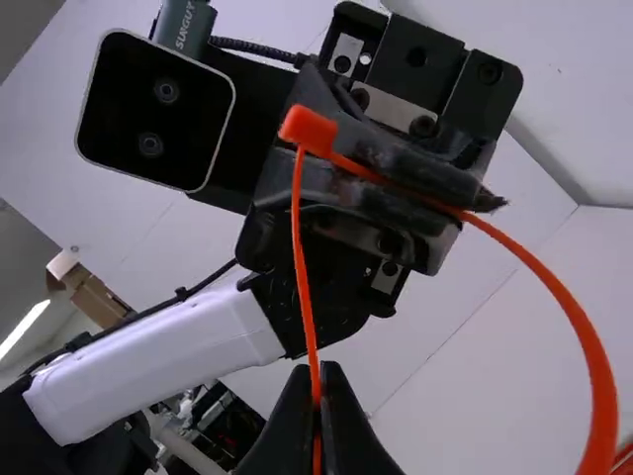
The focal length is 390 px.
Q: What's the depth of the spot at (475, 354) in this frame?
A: 69.9 cm
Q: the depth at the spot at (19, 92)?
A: 72.9 cm
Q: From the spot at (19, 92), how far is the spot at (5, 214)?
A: 269.2 cm
